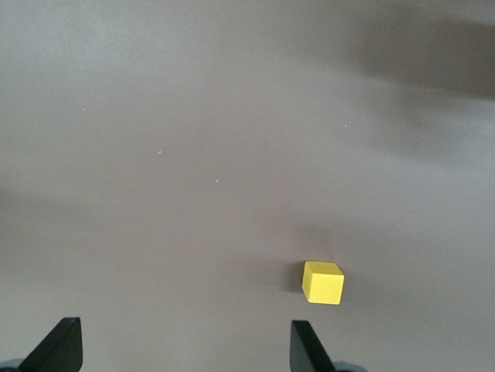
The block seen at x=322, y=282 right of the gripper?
Yes.
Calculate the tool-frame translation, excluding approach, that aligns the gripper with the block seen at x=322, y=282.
0.183 meters right and 0.112 meters down.
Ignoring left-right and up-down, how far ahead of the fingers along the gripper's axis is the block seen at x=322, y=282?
0.371 meters.
